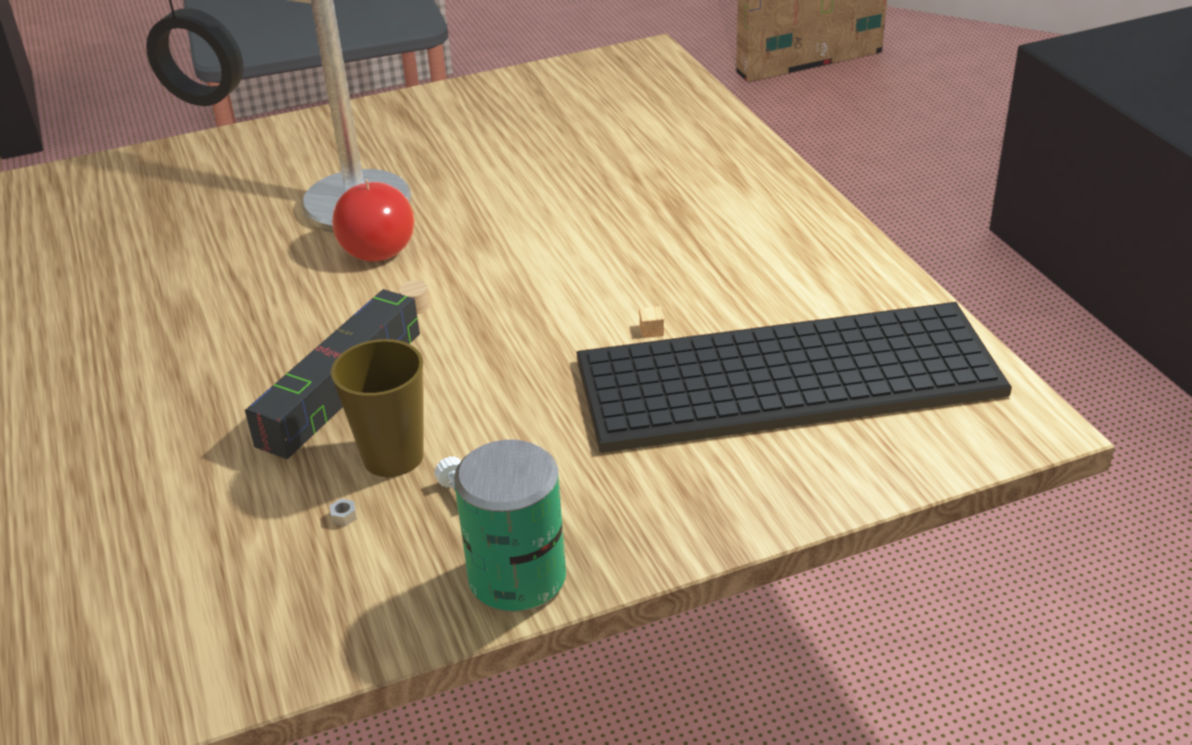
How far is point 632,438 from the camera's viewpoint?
3.708 ft

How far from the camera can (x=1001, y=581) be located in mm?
1911

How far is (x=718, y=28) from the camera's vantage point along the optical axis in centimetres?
341.3

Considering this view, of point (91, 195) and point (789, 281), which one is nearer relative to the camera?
point (789, 281)

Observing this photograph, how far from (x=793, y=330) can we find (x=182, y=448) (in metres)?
0.55

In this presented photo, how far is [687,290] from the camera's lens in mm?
1319

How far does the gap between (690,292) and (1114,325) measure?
1.30 metres

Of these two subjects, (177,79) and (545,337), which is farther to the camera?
(177,79)

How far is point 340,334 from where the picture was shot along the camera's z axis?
1212 millimetres

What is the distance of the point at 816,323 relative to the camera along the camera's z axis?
4.062 feet

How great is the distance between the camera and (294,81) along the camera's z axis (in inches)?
123.22

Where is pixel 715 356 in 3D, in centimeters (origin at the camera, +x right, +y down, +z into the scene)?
(10.6, -1.4, 120.6)

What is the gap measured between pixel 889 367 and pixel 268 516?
54.0 cm

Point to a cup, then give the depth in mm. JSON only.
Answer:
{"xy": [385, 413], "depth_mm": 1072}

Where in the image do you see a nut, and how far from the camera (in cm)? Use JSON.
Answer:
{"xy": [345, 516], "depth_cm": 107.4}

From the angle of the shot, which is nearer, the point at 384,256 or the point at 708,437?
the point at 708,437

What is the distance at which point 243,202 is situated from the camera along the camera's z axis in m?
1.49

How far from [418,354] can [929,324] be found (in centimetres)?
46.5

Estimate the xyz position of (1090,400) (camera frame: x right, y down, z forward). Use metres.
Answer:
(0.804, 0.046, 2.213)
